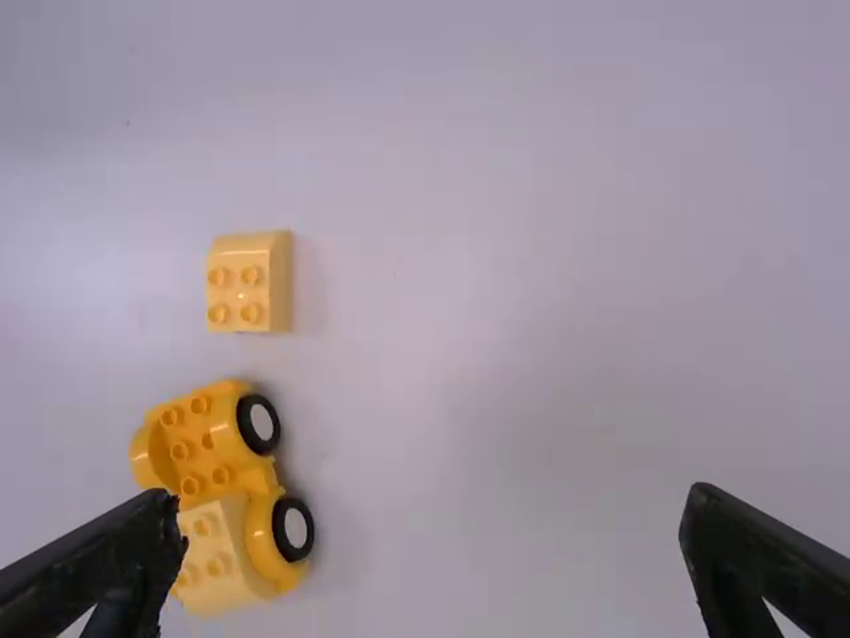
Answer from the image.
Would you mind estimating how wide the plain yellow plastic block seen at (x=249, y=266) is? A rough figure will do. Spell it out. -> thirty-six millimetres
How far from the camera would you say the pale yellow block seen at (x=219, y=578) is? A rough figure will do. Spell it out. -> two hundred eight millimetres
